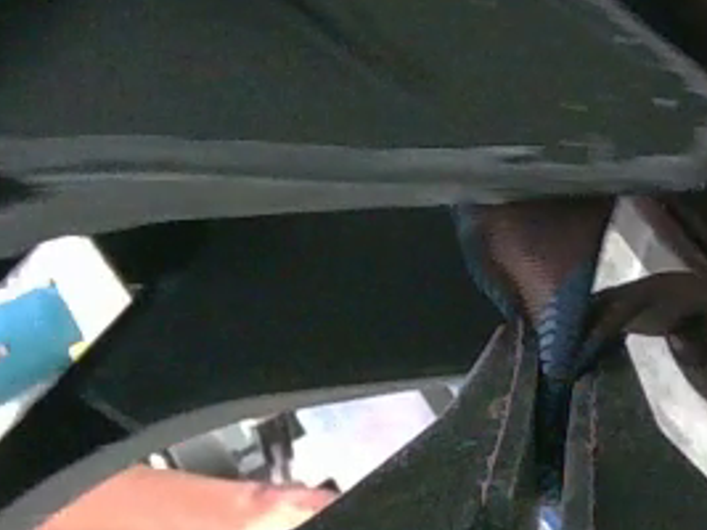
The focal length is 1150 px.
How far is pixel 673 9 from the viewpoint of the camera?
0.514 feet

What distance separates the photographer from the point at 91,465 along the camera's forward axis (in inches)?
8.44

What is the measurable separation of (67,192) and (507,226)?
0.049 metres

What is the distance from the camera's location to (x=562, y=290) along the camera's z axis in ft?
0.439

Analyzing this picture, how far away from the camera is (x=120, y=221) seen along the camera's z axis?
132mm

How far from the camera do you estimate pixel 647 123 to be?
12.7 cm

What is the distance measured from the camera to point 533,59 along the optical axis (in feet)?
0.426

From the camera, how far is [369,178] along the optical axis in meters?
0.125

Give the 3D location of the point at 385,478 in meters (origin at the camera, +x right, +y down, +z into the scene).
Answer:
(0.003, 0.017, 0.097)

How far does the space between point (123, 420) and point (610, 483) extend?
0.442ft

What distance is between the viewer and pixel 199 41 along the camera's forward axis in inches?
5.11

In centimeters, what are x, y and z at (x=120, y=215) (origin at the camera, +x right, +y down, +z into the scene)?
(-2.4, -0.5, 13.1)

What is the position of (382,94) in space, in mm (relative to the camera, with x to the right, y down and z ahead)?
(4, -19, 128)

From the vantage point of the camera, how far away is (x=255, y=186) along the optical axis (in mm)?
126
